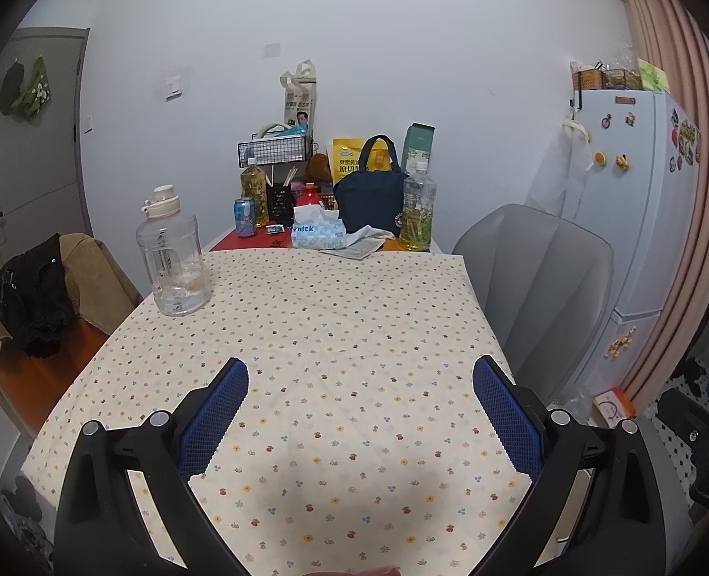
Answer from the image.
how much further is the spot at pixel (x=528, y=100) than the spot at pixel (x=413, y=334) from the cam
In inches, please.

15.6

Is the spot at pixel (x=258, y=446) more in the foreground than the spot at pixel (x=452, y=107)? (yes/no)

Yes.

depth from camera for the spot at pixel (x=234, y=437)
In inches, please.

10.4

whats closer to the camera the spot at pixel (x=329, y=270) or the spot at pixel (x=526, y=156)

spot at pixel (x=329, y=270)

I need the actual distance from the spot at pixel (x=452, y=107) to the spot at pixel (x=413, y=334), not the on-screen one. In inches, please.

37.3

Give me the direct distance from the spot at pixel (x=528, y=100) to the spot at pixel (x=526, y=156). In inches, please.

10.3

